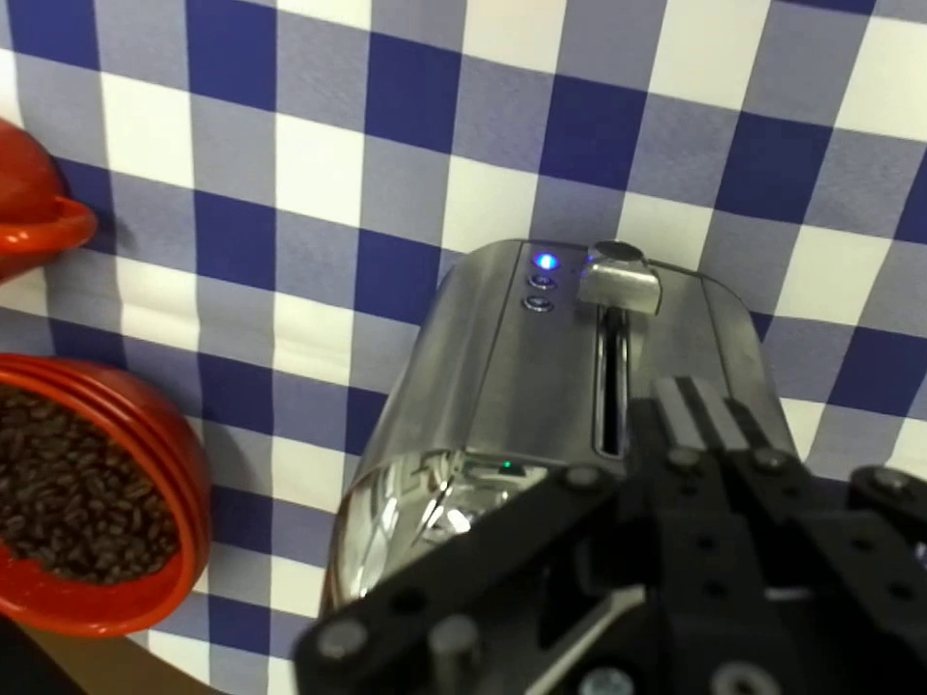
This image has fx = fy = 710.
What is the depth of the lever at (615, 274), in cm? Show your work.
True size ≈ 3.0 cm
Opposite edges: (584, 269), (660, 283)
Apparent size = √((660 - 584)² + (283 - 269)²) = 77 px
Depth = focal length × true size / apparent size = 710 × 3.0 / 77 = 27.7 cm
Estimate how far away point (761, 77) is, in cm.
29.6
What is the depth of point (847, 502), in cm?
12.2
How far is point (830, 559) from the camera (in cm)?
9.5
